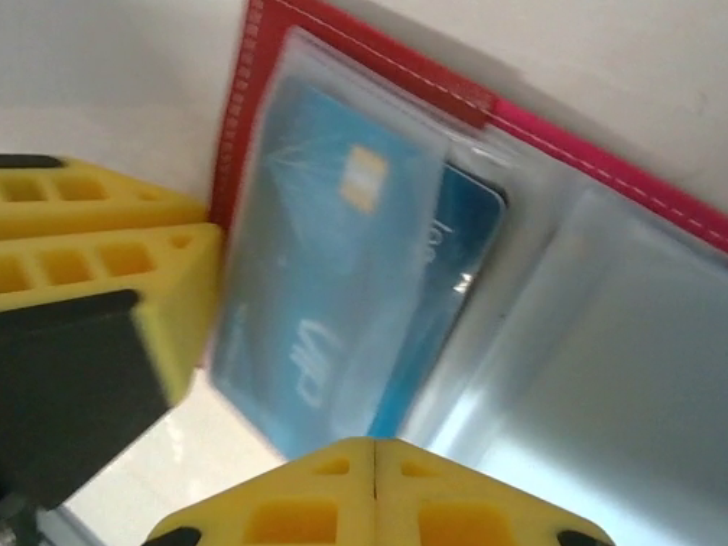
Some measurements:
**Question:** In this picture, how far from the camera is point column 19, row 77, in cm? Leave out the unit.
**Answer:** 19.0

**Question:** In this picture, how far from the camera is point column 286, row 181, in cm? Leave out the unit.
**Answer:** 12.0

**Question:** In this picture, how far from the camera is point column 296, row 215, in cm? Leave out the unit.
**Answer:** 12.1

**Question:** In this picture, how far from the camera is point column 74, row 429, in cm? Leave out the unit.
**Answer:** 11.2

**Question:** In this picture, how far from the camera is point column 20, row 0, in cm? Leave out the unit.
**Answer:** 17.7

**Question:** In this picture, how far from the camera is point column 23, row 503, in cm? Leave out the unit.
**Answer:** 12.0

